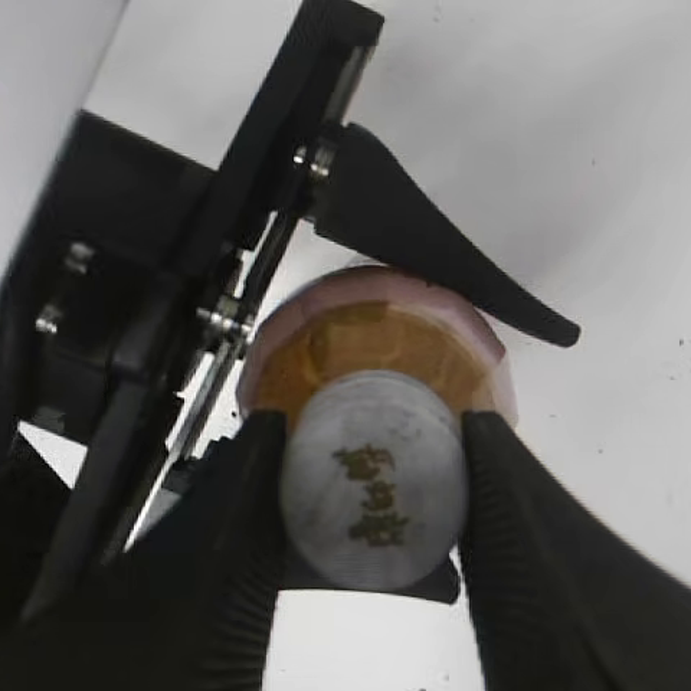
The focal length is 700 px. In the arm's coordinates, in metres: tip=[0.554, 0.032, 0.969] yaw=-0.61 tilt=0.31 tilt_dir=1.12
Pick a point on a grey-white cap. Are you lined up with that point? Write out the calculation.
Grey-white cap: pixel (376, 497)
Going straight down, the gripper lands at: (376, 467)
Error right in the picture ~ 0.000 m
Error up in the picture ~ 0.003 m
Picture right, in the arm's axes = (cos(yaw), sin(yaw)) = (cos(-0.61), sin(-0.61)) = (0.820, -0.573)
Picture up, in the arm's axes = (-sin(yaw), cos(yaw)) = (0.573, 0.820)
Move = error right * picture right + error up * picture up = 0.000 * (0.820, -0.573) + 0.003 * (0.573, 0.820) = (0.002, 0.002) m
New position = tip + move = (0.554, 0.032) + (0.002, 0.002) = (0.556, 0.034) m
Length of the move = sqrt(0.002**2 + 0.002**2) = 0.003 m
Lined up (within 0.02 m)? 0.003 < 0.02, so yes
